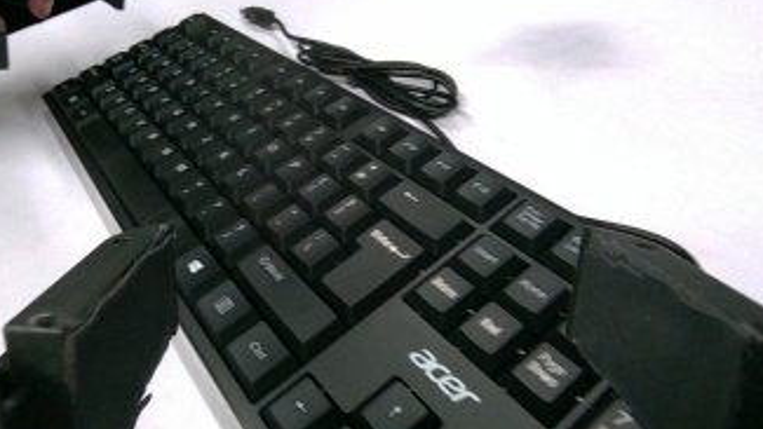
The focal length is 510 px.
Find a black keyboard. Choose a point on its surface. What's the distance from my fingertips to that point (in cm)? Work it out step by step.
Where the fingertips would meet: at (361, 241), depth ≈ 11.2 cm
Black keyboard: at (374, 261), depth ≈ 17.5 cm
Ahead = object depth − fingertip depth = 17.5 − 11.2 = 6.3 cm
Right of the fingertips ≈ 0.9 cm
Down from the fingertips ≈ 1.1 cm
Straight-line distance = √(ahead² + right² + down²) = √(6.3² + 0.9² + 1.1²) = 6.5 cm
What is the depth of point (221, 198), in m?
0.218
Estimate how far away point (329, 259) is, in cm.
18.3
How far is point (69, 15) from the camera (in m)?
0.488
